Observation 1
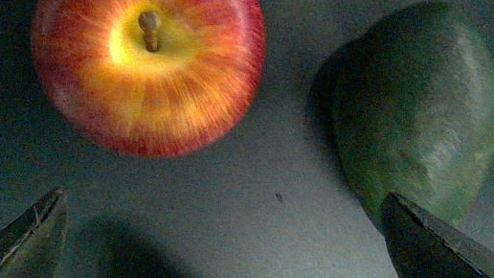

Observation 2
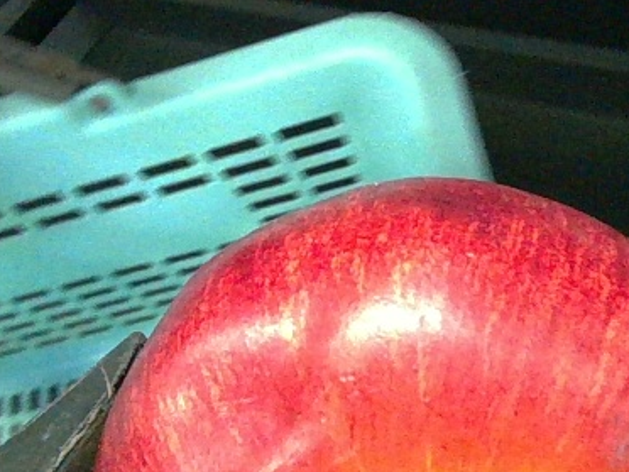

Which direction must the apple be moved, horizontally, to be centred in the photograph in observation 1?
Right
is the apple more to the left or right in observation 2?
Right
